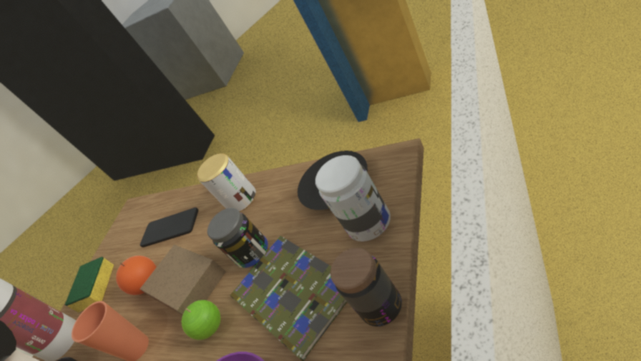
1. Who's closer to the camera, the box at (182,278) or the sponge at (89,284)?
1) the sponge
2) the box
2) the box
2. Who's closer to the camera, the jar at (353,198) or the spot at (114,260)?
1) the spot at (114,260)
2) the jar at (353,198)
2) the jar at (353,198)
3. Who's closer to the camera, the spot at (369,284) or the cup at (109,332)?
1) the cup at (109,332)
2) the spot at (369,284)
2) the spot at (369,284)
4. Who's closer to the camera, the spot at (15,310) or the spot at (540,22)?
1) the spot at (540,22)
2) the spot at (15,310)
2) the spot at (15,310)
